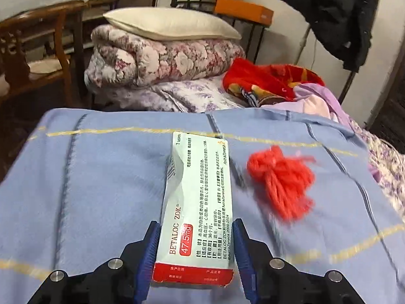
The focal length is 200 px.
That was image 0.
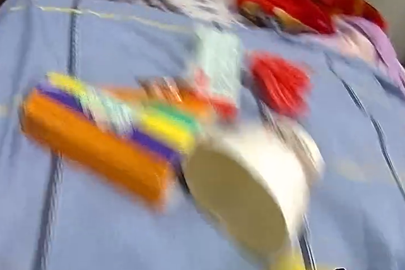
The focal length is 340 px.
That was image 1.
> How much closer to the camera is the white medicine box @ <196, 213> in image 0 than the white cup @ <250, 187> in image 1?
2.7 inches
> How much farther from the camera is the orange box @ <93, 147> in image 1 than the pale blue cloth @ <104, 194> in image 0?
1.5 inches
